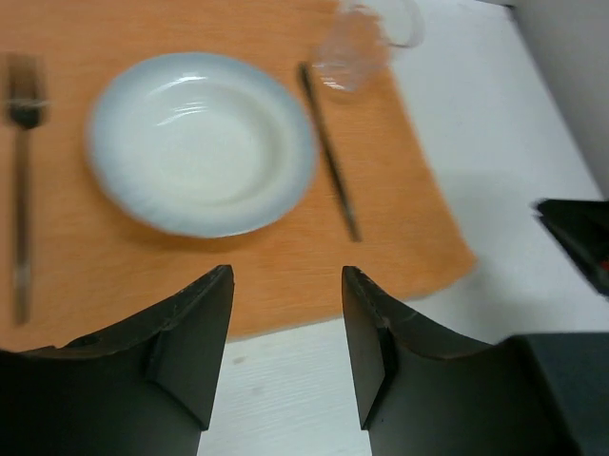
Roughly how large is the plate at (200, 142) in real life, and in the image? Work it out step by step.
Real size ≈ 18.0 cm
Opposite edges: (89, 129), (316, 161)
Apparent size = √((316 - 89)² + (161 - 129)²) = 229 px
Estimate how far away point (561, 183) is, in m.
0.520
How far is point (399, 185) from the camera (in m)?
0.400
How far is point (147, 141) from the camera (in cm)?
29.6
